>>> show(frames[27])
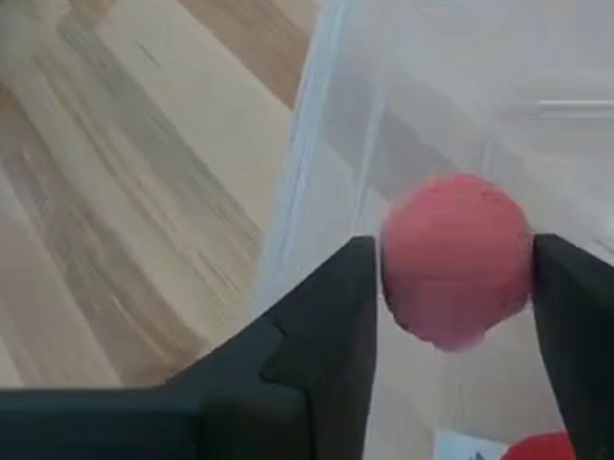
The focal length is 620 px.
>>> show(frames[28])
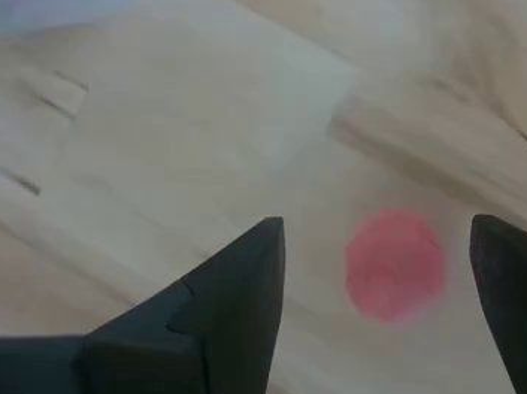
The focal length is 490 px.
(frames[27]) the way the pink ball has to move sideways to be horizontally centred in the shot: left.
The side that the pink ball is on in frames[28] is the right.
